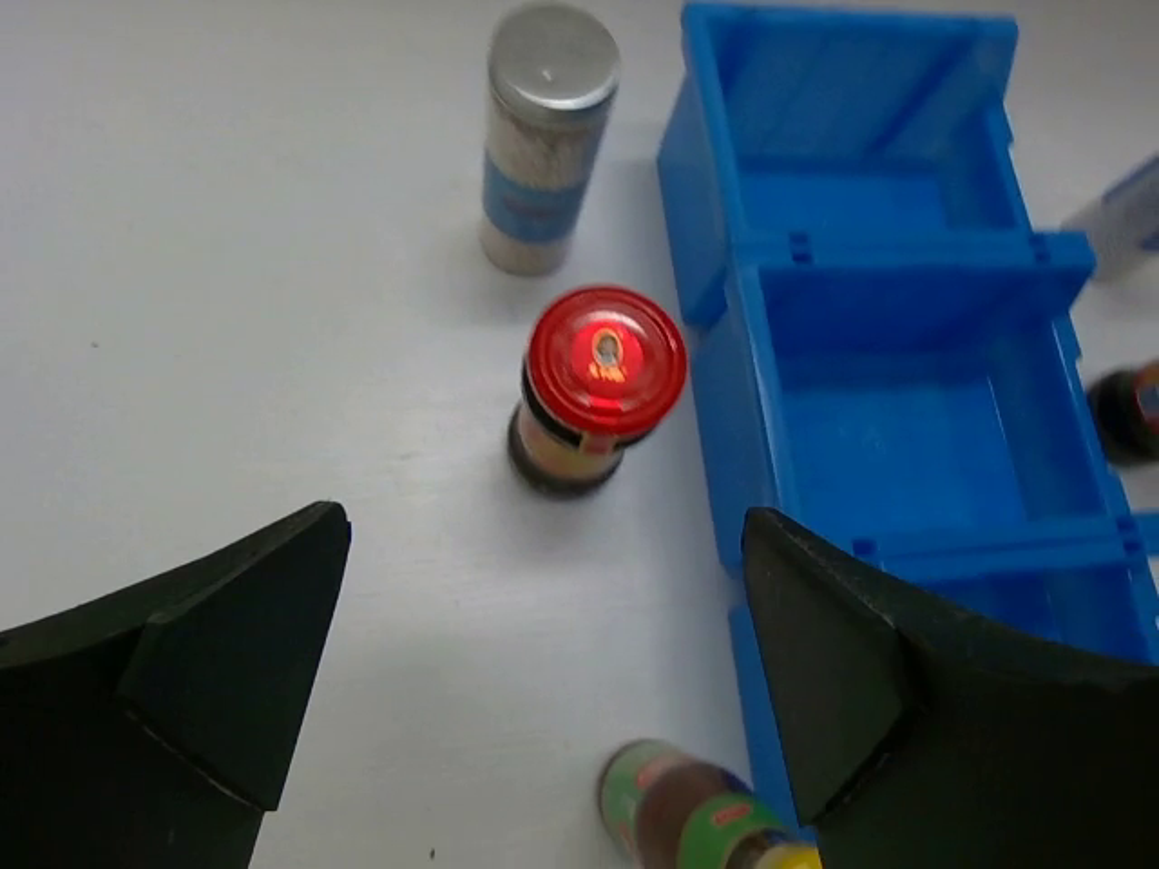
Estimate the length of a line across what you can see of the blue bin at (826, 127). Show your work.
Real size ≈ 22.8 cm
Edges: (660, 167), (1007, 147)
Size in the image = √((1007 − 660)² + (167 − 147)²) = 348 px
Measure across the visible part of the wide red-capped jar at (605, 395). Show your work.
Real size ≈ 5.9 cm
Edges: (524, 368), (665, 415)
Size in the image = √((665 − 524)² + (415 − 368)²) = 149 px
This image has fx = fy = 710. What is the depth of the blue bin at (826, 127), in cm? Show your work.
Distance = focal length × real size / size in the image = 710 × 22.8 / 348 = 46.5 cm
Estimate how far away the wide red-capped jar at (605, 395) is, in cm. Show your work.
Distance = focal length × real size / size in the image = 710 × 5.9 / 149 = 28.1 cm
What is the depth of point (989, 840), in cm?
6.5
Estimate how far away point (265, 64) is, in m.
0.459
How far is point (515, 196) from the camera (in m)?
0.367
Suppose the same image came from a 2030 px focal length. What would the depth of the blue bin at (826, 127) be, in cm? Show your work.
Distance = focal length × real size / size in the image = 2030 × 22.8 / 348 = 133.0 cm
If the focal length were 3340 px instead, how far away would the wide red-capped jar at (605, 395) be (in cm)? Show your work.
Distance = focal length × real size / size in the image = 3340 × 5.9 / 149 = 132.3 cm
